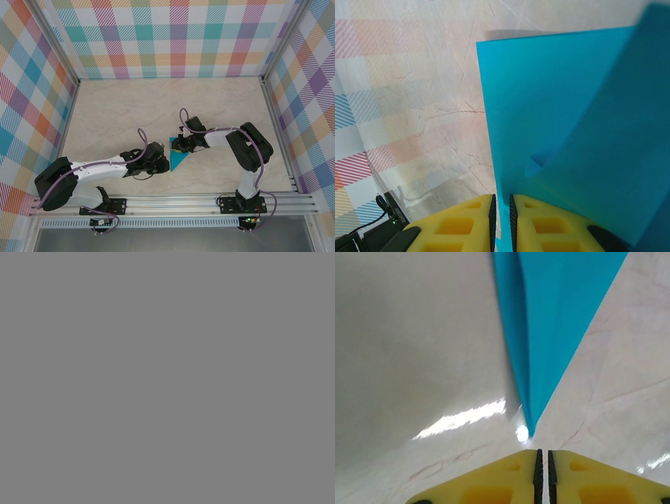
How far in front of the end effector tip, along its axis, is the folded teal paper near (554, 273)? (Unit: inches)
2.8

In the wrist camera image, what side-to-side and up-down translation aligns the tool tip with the folded teal paper near (554, 273)? (Unit: inches)
right 0.2, then up 1.6

